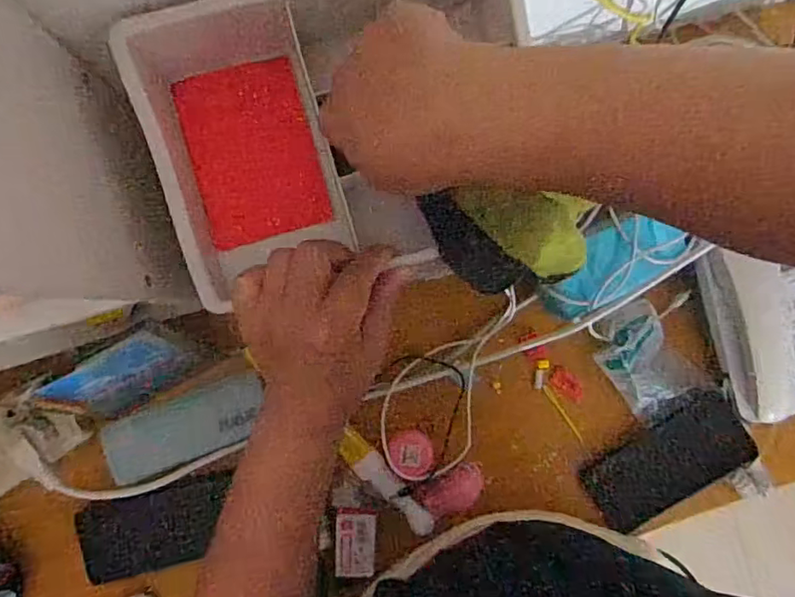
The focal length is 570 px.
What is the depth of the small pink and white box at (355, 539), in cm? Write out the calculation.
Edge pixels: (356, 510), (354, 578)
Physical size across the view ≈ 6.6 cm
Apparent size = √((356 - 354)² + (578 - 510)²) = 68 px
Depth = focal length × physical size / apparent size = 570 × 6.6 / 68 = 55.3 cm
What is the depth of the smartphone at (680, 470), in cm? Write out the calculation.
Edge pixels: (588, 497), (737, 411)
Physical size across the view ≈ 17.8 cm
Apparent size = √((737 - 588)² + (497 - 411)²) = 172 px
Depth = focal length × physical size / apparent size = 570 × 17.8 / 172 = 59.0 cm
